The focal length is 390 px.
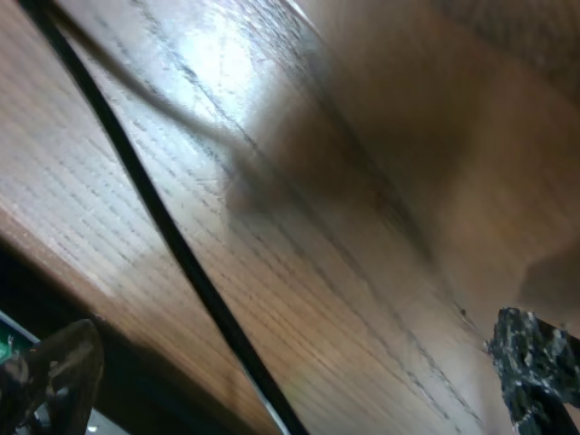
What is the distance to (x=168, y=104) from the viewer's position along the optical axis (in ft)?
0.328

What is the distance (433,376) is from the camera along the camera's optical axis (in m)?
0.135

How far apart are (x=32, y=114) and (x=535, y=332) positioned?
0.466 ft

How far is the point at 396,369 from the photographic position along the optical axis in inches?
5.44

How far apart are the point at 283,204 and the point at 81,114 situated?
0.204ft

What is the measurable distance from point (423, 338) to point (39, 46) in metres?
0.139

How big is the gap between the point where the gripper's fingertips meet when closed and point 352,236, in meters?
0.037

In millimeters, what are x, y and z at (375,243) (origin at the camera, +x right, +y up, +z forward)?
(23, -7, 108)

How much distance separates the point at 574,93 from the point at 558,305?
0.058m

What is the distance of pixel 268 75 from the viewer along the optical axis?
8.8cm

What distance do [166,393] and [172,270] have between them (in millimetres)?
88

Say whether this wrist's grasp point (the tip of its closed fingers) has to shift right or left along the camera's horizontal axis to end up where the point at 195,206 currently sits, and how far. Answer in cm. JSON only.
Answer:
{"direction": "left", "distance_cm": 2.8}

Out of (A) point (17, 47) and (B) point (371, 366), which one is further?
(B) point (371, 366)

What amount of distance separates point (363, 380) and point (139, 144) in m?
0.114

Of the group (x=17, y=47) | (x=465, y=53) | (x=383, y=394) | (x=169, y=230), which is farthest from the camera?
(x=383, y=394)

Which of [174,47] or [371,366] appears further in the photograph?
[371,366]

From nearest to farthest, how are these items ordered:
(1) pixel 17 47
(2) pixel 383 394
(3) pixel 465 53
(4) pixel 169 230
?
(3) pixel 465 53
(1) pixel 17 47
(4) pixel 169 230
(2) pixel 383 394

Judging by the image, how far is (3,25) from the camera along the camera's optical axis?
0.326ft

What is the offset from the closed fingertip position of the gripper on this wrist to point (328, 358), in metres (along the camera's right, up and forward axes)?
(0.015, -0.018, 0.050)

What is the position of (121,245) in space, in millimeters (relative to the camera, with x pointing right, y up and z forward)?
(-60, -10, 139)

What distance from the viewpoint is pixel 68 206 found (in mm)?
133

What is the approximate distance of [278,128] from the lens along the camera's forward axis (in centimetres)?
9.6

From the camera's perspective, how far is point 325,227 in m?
0.110

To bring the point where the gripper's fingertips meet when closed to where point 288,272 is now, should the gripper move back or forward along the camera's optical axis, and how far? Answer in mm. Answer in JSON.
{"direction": "forward", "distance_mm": 29}

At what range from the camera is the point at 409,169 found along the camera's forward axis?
0.304 ft

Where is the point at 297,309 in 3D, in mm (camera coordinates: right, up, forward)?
(3, -31, 134)

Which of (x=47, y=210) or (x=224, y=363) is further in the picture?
(x=224, y=363)
